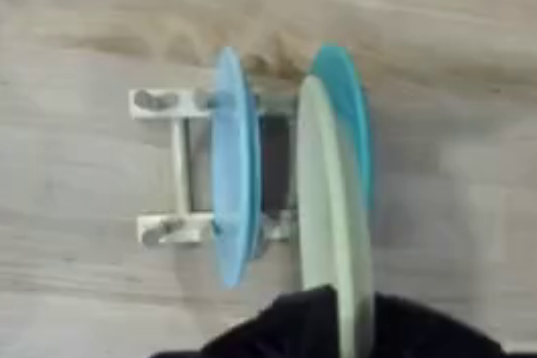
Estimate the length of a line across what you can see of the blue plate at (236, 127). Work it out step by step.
Real size: about 10.4 cm
Edge pixels: (236, 55), (236, 283)
Size in pixels = 283 - 55 = 228 px
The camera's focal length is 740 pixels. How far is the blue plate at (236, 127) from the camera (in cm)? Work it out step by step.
Distance from the camera = focal length * real size / size in pixels = 740 * 10.4 / 228 = 33.8 cm
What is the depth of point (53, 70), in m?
0.41
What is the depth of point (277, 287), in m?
0.44
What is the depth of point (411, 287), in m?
0.45
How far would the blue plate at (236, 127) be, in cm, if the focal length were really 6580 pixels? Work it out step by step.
Distance from the camera = focal length * real size / size in pixels = 6580 * 10.4 / 228 = 300.1 cm
